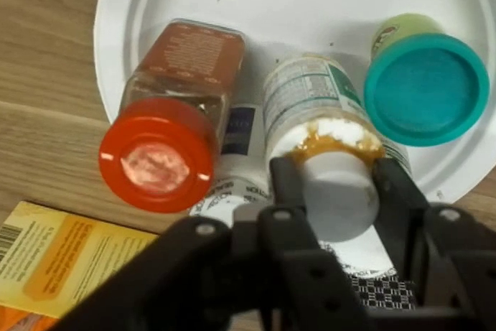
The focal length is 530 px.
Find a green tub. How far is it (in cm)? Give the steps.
Location: (427, 89)
Opposite edges: (367, 71), (489, 95)
Size in pixels = sqrt((489 - 367)^2 + (95 - 71)^2) = 124 px
Physical size: about 5.1 cm
Distance from the camera = focal length * physical size / size in pixels = 530 * 5.1 / 124 = 21.8 cm
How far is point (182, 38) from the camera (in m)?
0.252
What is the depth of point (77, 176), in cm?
34.3
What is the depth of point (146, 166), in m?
0.195
